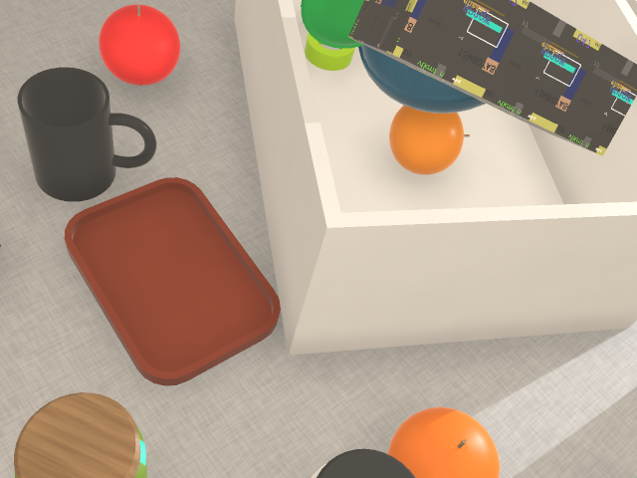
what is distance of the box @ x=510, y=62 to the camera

It's roughly 0.496 metres from the lens.

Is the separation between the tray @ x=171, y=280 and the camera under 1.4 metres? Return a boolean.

True

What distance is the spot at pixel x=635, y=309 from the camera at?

Estimated at 0.600 metres.

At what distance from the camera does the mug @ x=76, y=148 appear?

It's 0.558 metres away.

